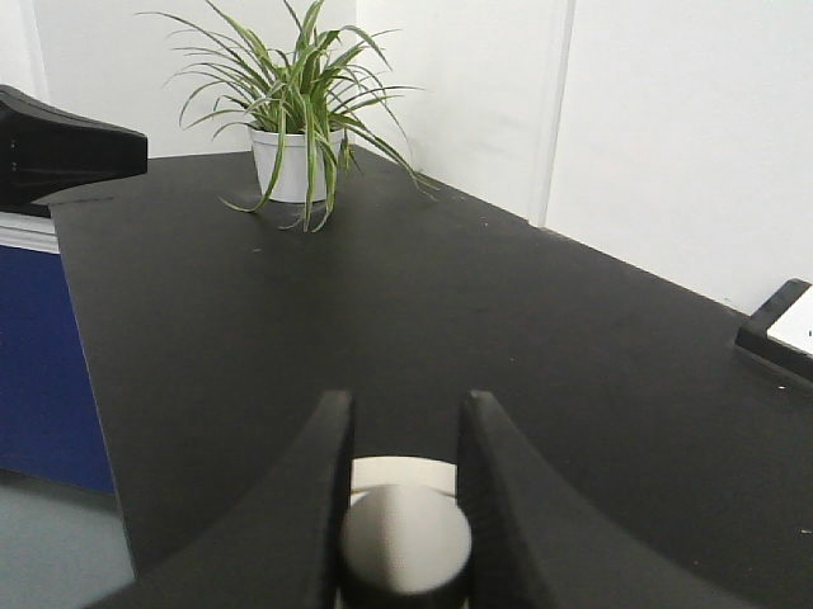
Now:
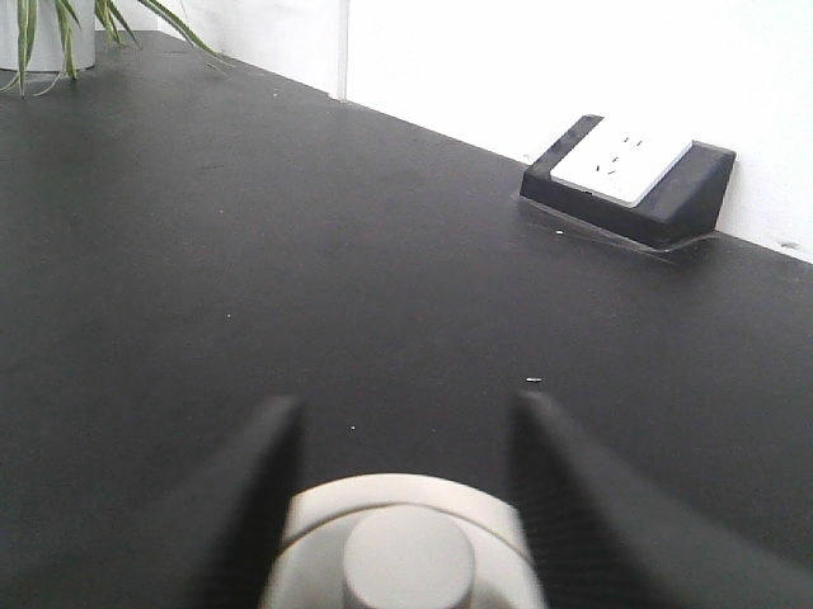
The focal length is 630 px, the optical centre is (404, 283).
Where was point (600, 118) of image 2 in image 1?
[807, 284]
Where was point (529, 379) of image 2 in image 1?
[803, 532]
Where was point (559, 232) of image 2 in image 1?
[782, 388]
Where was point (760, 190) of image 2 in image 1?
out of view
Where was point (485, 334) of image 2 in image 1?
[756, 487]
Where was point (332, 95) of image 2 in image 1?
[532, 223]
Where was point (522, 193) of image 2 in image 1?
[737, 343]
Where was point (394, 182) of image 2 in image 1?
[626, 327]
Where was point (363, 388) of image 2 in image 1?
[688, 529]
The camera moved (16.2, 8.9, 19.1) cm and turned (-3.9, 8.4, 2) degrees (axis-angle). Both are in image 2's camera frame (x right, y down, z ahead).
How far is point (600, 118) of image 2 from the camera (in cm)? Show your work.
In image 1: (807, 284)
Lens distortion: small
Corrected for the turn = (807, 284) rotated by (3.9, -8.4, -2) degrees = (687, 231)
Disparity in y = 231 - 118 = 113 px
Pixels from centre = 231 - 283 = -52 px
Depth = (focal length · move down - pixels from centre · move ahead) / disparity = (630 · 8.9 - (-52) · 19.1) / 113 = (5607 - (-993.2)) / 113 = 6600.2 / 113 = 58.4 cm
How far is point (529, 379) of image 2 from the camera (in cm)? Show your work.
In image 1: (803, 532)
Lens distortion: small
Corrected for the turn = (803, 532) rotated by (3.9, -8.4, -2) degrees = (683, 456)
Disparity in x = 683 - 529 = 154 px
Pixels from centre = 683 - 404 = 279 px
Depth = (focal length · move right - pixels from centre · move ahead) / disparity = (630 · 16.2 - 279 · 19.1) / 154 = (10206 - 5328.9) / 154 = 4877.1 / 154 = 31.7 cm
